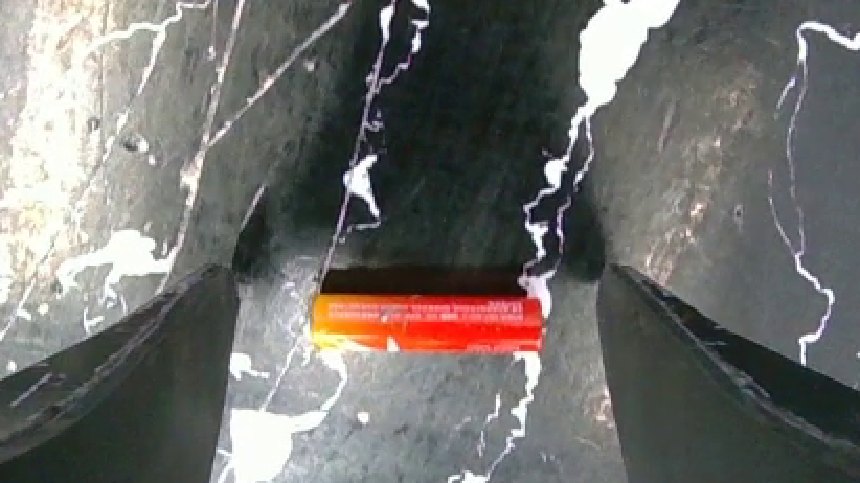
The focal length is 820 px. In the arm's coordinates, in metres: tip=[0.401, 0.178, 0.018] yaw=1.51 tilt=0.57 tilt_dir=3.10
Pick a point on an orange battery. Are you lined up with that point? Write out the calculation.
Orange battery: at (386, 323)
Spot straight below the gripper: (419, 271)
Offset right in the picture ≈ -0.007 m
Offset up in the picture ≈ -0.006 m
Picture right, in the arm's axes = (cos(yaw), sin(yaw)) = (cos(1.51), sin(1.51)) = (0.061, 0.998)
Picture up, in the arm's axes = (-sin(yaw), cos(yaw)) = (-0.998, 0.061)
Move = offset right × picture right + offset up × picture up = -0.007 × (0.061, 0.998) + (-0.006) × (-0.998, 0.061) = (0.006, -0.007) m
New position = tip + move = (0.401, 0.178) + (0.006, -0.007) = (0.407, 0.171) m
Length of the move = √(0.006² + (-0.007)²) = 0.009 m
Lined up (within 0.02 m)? 0.009 < 0.02, so yes
